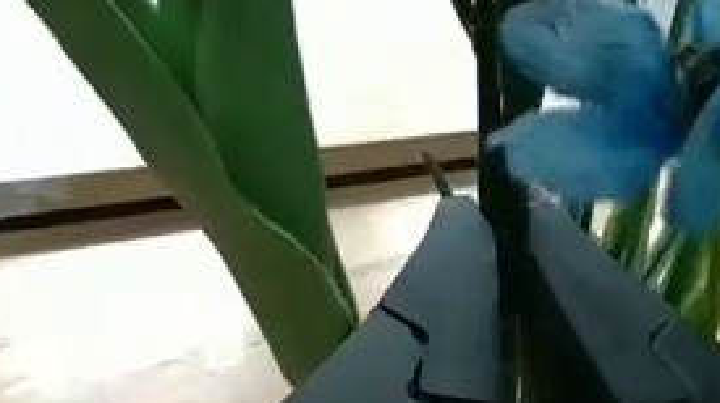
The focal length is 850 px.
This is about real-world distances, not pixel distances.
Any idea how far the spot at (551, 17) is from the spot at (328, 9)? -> Around 35.5 cm, point to point.
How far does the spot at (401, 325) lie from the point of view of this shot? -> Maybe 7.4 cm.
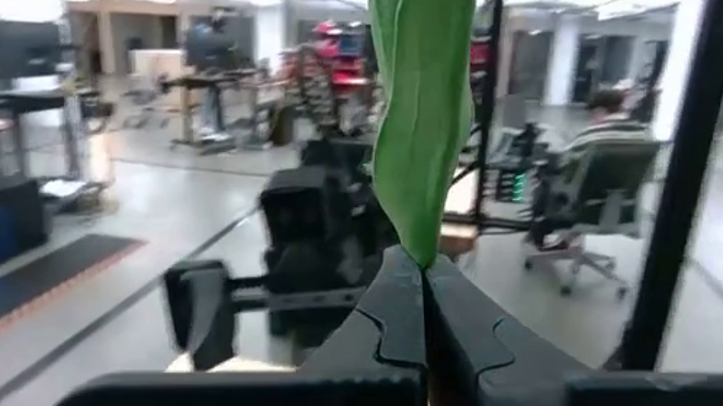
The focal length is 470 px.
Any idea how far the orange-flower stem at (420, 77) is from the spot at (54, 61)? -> Around 461.3 cm, point to point.
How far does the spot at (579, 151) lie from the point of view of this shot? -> Maybe 266.6 cm.
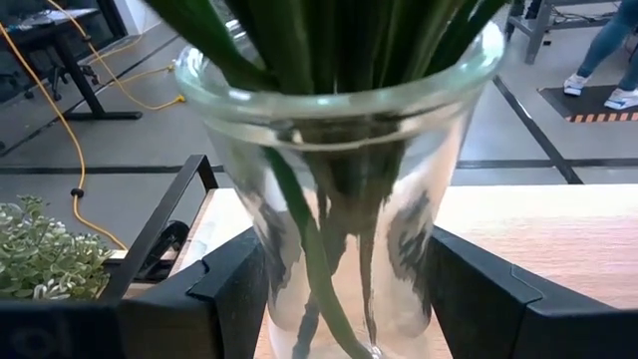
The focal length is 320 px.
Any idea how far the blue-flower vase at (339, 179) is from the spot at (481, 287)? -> Around 4.4 cm, point to point.
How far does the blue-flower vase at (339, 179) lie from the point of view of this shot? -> Maybe 6.0 cm.
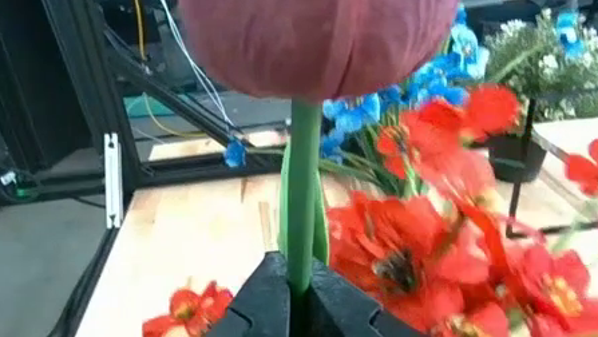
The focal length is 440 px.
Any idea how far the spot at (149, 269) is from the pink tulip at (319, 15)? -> Around 53.4 cm, point to point.
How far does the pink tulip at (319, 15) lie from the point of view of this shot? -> Maybe 7.0 cm.
